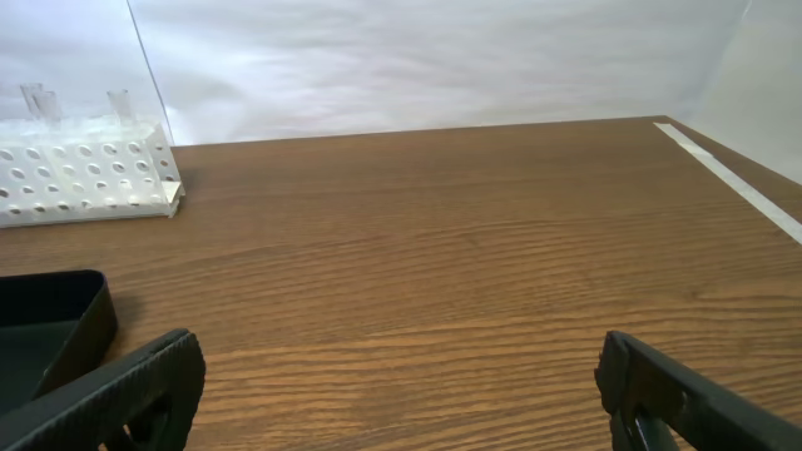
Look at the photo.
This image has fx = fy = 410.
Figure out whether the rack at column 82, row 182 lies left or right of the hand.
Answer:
left
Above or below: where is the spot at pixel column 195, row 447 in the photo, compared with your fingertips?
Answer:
below
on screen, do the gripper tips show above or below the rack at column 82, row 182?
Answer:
below
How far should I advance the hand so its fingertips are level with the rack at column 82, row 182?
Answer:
26.3 cm
